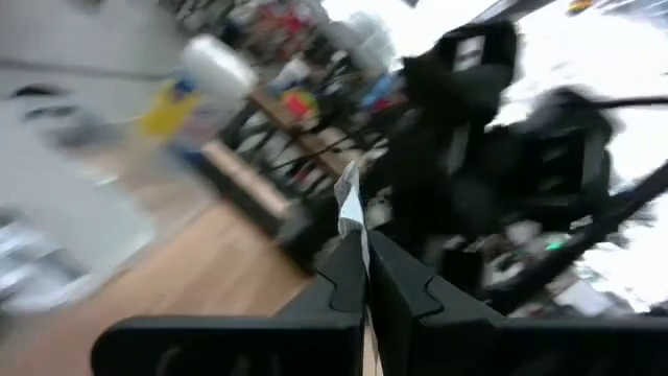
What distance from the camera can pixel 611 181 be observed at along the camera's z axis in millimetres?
200

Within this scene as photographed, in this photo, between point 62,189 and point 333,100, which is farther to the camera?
point 333,100

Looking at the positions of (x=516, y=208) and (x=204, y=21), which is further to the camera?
(x=204, y=21)

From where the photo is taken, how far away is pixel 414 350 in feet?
0.201

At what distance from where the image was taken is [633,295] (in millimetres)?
2875

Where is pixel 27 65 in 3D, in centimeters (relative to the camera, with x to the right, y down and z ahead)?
(-169.5, -69.1, 184.0)

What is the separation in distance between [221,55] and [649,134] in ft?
10.347

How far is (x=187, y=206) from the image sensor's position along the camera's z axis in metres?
0.536

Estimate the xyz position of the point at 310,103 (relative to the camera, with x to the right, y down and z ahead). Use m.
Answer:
(-0.139, -0.475, 1.845)

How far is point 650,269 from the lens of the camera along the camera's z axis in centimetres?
283.0

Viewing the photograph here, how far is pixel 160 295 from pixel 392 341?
38.0 cm

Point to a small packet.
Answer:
[350,209]

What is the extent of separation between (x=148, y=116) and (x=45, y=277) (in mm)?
274

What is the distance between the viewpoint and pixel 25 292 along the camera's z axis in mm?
265

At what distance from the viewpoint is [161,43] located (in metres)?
3.732

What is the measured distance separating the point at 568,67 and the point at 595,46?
0.702ft

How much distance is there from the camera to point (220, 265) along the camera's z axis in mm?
488

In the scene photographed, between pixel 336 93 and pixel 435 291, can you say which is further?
pixel 336 93
